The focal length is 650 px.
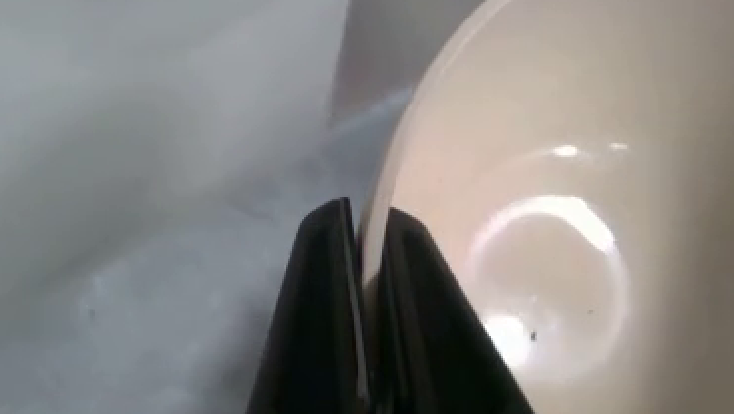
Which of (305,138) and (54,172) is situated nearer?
(54,172)

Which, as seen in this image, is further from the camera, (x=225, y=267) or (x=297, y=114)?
(x=225, y=267)

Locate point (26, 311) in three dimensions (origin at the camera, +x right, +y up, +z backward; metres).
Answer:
(-0.366, -0.112, -0.665)

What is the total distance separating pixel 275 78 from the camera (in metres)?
0.44

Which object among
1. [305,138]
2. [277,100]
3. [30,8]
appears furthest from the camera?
[305,138]

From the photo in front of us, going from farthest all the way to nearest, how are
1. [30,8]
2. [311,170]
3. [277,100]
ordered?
[311,170]
[277,100]
[30,8]

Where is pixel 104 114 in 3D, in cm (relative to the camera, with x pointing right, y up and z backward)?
(-14.2, 5.0, -34.5)

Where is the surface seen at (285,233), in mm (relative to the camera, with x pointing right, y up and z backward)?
(-94, -31, -739)

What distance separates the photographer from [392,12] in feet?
2.33

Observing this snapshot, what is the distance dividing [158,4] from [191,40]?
4.6cm

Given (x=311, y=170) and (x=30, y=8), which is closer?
(x=30, y=8)

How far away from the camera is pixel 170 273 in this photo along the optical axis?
704 millimetres

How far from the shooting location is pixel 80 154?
371 millimetres

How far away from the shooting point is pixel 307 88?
0.49 metres

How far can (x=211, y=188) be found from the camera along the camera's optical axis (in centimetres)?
59.0

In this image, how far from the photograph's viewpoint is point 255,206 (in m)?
0.74

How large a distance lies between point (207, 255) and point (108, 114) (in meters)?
0.39

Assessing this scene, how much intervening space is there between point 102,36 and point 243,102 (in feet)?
0.55

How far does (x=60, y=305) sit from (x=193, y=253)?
153 mm

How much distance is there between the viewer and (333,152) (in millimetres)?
771

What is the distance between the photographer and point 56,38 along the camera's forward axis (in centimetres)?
26.4

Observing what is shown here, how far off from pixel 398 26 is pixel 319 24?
0.32 metres

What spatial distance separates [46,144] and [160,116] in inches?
2.87
